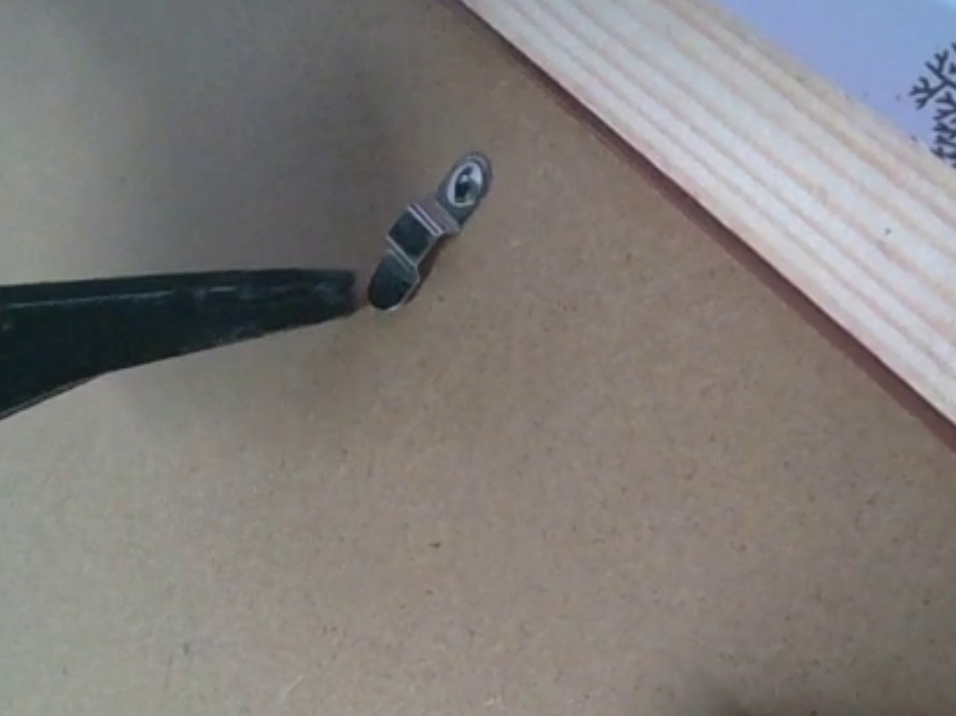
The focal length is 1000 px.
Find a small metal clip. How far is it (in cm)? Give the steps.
Position in the image: (434, 215)
Endpoints: (371, 304), (479, 155)
Apparent size = √((479 − 371)² + (304 − 155)²) = 184 px
True size ≈ 2.4 cm
Depth = focal length × true size ÷ apparent size = 1000 × 2.4 ÷ 184 = 13.0 cm
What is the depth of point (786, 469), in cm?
9.7
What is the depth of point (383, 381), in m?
0.130
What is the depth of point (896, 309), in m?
0.086
